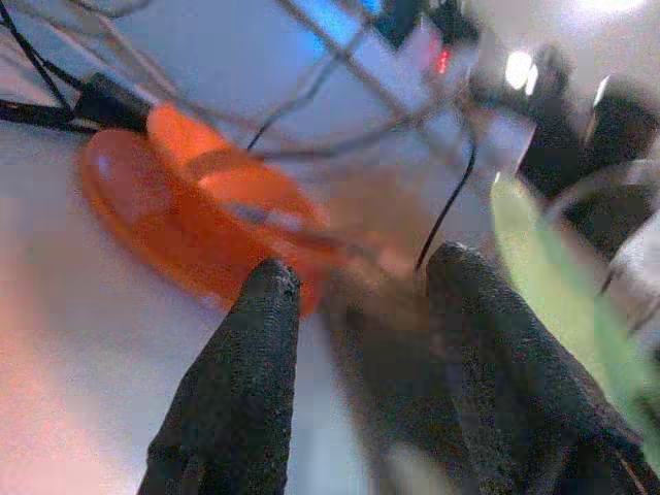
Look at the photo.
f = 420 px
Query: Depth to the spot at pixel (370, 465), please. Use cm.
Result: It's roughly 27.4 cm from the lens.
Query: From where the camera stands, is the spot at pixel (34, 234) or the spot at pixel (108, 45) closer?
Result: The spot at pixel (34, 234) is nearer the lens.
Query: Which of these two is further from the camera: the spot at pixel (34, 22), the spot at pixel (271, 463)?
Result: The spot at pixel (34, 22) is further.
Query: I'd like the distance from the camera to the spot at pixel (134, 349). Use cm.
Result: 21.0 cm.
